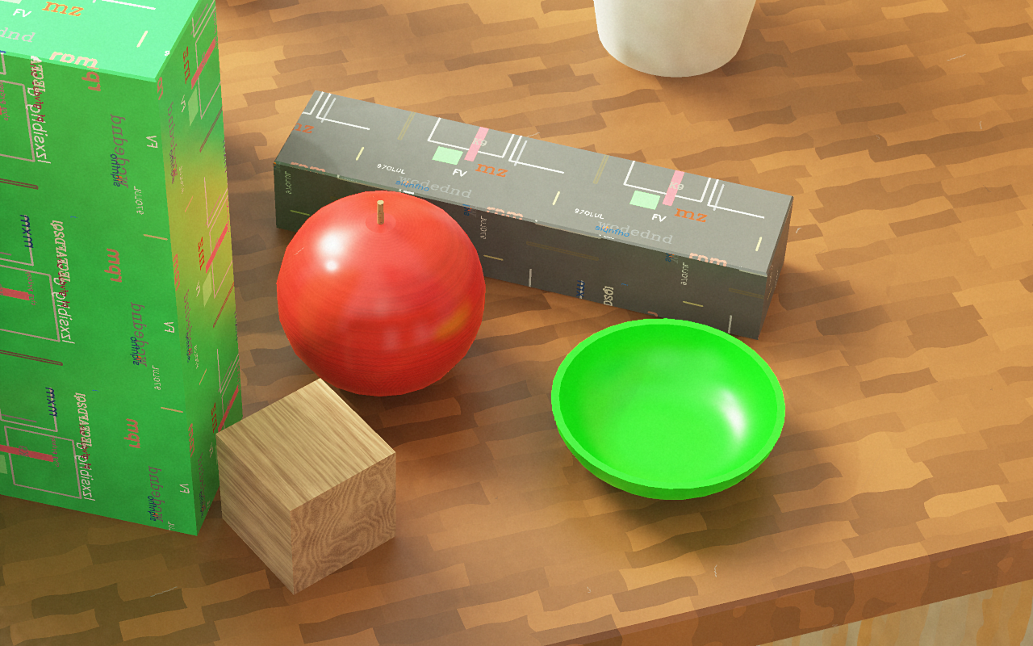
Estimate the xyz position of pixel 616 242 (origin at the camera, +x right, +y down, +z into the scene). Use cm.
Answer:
(4.0, -3.2, 97.4)

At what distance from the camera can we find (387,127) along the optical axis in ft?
3.338

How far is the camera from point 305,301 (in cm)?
91.8

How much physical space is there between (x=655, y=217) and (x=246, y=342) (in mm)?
171

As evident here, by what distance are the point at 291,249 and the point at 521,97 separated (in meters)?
0.196

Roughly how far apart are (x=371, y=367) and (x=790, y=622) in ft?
0.600

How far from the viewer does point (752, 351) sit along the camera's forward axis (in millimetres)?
949

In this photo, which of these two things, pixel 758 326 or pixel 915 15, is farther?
pixel 915 15

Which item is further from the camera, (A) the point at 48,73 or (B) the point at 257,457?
(B) the point at 257,457

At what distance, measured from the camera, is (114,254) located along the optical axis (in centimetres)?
81.2

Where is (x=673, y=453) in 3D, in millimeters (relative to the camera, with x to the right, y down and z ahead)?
(60, 50, 938)

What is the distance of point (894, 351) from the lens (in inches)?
38.85

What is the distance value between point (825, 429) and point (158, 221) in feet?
0.967

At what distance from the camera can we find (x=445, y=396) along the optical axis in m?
0.961

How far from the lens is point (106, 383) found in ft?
2.815

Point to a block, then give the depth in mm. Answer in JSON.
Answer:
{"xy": [307, 484], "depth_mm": 864}

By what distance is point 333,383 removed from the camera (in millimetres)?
937

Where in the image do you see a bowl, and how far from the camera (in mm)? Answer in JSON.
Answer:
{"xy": [667, 408], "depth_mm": 955}

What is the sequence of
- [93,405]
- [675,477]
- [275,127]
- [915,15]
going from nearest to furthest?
[93,405]
[675,477]
[275,127]
[915,15]
